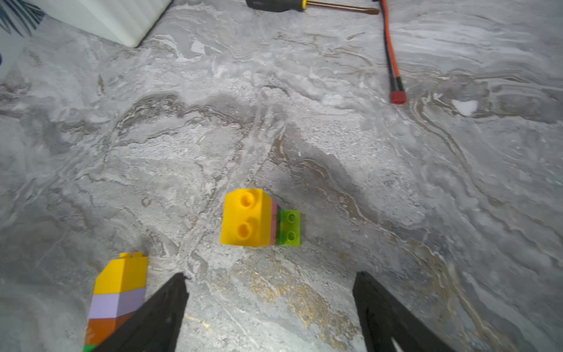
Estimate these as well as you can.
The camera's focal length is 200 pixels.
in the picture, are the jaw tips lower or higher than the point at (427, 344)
Higher
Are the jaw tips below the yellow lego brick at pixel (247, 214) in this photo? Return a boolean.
True
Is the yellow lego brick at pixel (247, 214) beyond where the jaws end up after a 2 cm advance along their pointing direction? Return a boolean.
True
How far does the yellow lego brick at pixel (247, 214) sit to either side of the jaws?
Left: 1.7 cm
